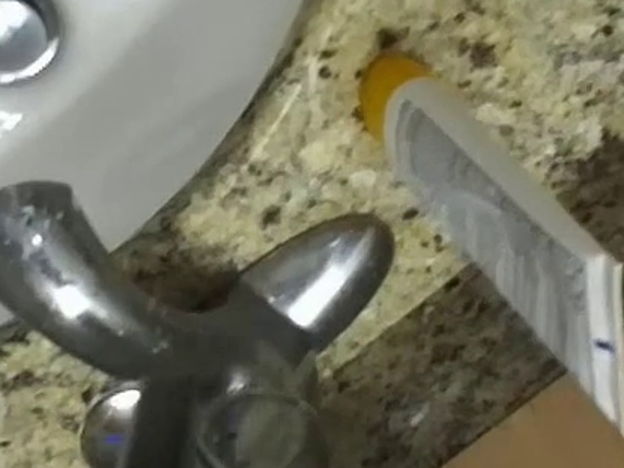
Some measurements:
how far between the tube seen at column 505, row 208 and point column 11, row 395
22.8 centimeters
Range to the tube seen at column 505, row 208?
31.2 centimeters
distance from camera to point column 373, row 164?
42.4 centimeters
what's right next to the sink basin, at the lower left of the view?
a shiny metal faucet
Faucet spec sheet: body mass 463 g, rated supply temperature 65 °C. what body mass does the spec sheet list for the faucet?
The faucet's body mass is listed as 463 g.
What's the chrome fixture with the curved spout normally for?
running and controlling water
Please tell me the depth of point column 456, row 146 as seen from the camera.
33.3 centimeters
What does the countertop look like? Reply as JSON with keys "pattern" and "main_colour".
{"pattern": "speckled", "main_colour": "beige"}
